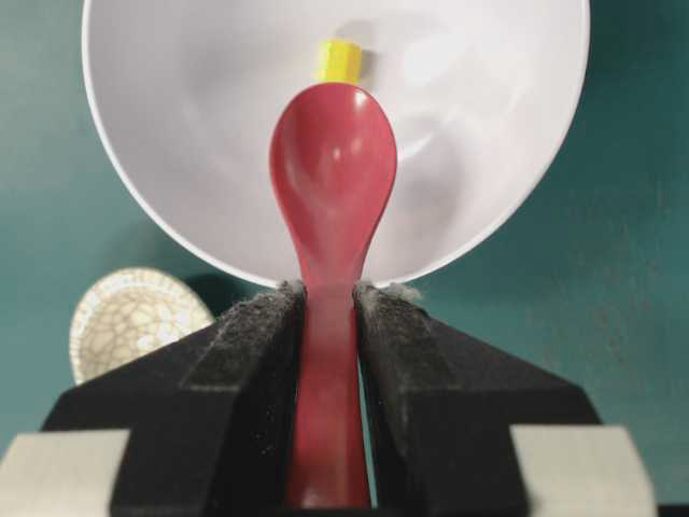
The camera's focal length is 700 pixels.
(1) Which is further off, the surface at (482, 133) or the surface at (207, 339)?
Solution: The surface at (482, 133)
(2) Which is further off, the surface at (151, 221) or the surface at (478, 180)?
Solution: The surface at (151, 221)
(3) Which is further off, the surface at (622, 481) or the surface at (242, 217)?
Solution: The surface at (242, 217)
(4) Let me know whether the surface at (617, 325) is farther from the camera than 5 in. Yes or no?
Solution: Yes
